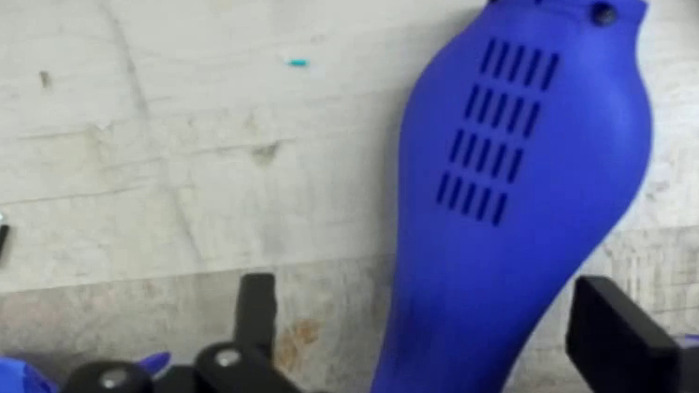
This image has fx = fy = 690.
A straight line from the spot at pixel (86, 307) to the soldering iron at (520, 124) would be 0.13 m long.
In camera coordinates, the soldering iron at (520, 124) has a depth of 0.15 m.
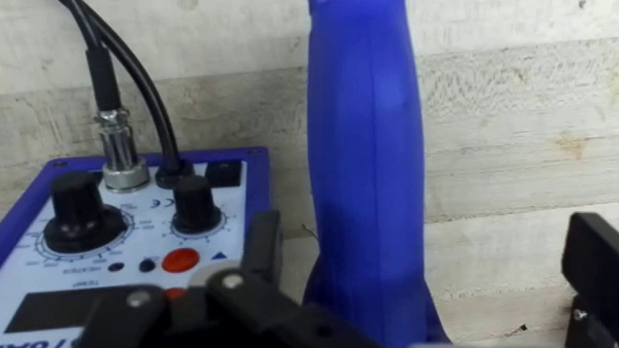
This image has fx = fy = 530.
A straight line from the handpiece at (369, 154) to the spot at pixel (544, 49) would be 0.14 m long.
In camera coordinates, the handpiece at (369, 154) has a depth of 0.16 m.
